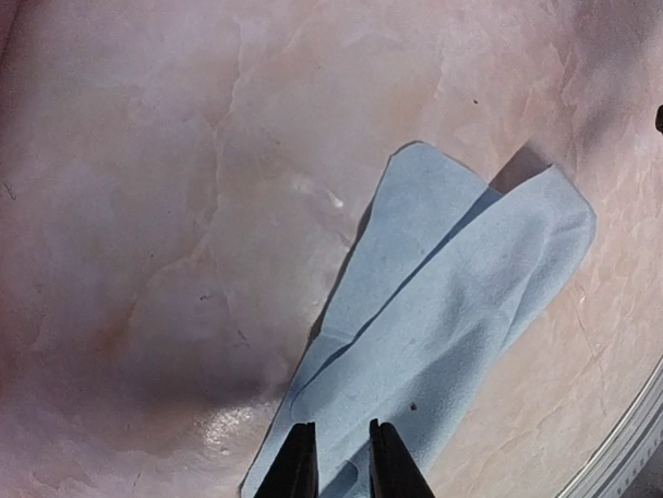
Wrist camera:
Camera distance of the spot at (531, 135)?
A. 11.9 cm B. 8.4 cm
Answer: A. 11.9 cm
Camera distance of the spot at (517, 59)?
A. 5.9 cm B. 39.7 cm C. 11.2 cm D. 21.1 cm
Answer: C. 11.2 cm
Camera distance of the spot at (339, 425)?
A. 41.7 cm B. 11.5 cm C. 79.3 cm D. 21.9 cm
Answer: B. 11.5 cm
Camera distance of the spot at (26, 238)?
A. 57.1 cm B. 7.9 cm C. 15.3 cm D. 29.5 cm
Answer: B. 7.9 cm
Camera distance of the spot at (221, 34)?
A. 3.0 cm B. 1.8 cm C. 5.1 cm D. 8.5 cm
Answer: D. 8.5 cm
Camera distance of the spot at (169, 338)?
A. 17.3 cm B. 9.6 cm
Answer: B. 9.6 cm
